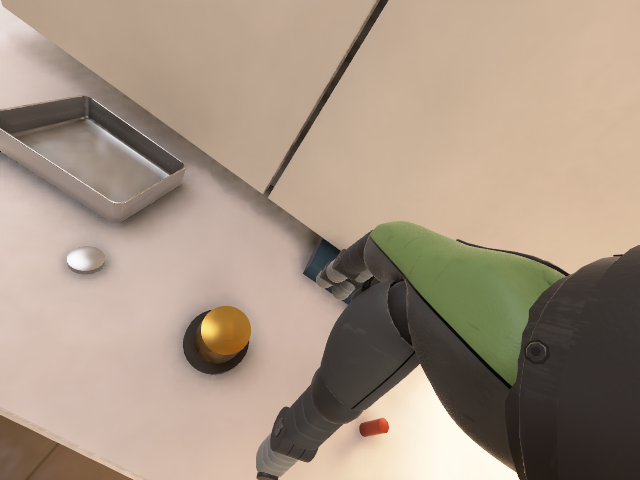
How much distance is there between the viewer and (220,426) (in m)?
0.281

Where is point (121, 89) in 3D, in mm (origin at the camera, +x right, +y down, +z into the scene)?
(-314, -238, 427)

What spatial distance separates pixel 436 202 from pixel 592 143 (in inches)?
6.81

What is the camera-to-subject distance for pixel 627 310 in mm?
36

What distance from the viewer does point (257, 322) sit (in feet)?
1.216

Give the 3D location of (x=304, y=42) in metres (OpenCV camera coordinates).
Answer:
(-0.019, -0.237, 0.324)

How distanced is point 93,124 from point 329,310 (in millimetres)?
468

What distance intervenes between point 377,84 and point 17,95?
0.493 metres

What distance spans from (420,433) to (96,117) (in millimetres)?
685

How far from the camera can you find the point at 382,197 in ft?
1.355

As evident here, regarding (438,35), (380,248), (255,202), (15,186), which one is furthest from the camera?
(255,202)

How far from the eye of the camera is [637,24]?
24.6 cm

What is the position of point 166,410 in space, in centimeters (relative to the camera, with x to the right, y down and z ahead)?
(-15.1, 16.8, 26.5)

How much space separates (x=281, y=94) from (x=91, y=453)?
16.67 inches

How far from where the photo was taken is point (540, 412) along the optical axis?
0.136 ft

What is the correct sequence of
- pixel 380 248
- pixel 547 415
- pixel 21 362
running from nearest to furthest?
pixel 547 415, pixel 380 248, pixel 21 362

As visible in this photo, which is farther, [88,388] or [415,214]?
[415,214]

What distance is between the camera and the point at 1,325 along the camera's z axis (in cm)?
23.8

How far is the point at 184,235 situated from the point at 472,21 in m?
0.426

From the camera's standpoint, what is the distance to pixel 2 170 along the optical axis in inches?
12.21

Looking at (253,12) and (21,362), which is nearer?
(21,362)

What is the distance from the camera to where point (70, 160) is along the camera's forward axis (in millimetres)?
358

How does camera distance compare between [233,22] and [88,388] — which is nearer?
[88,388]
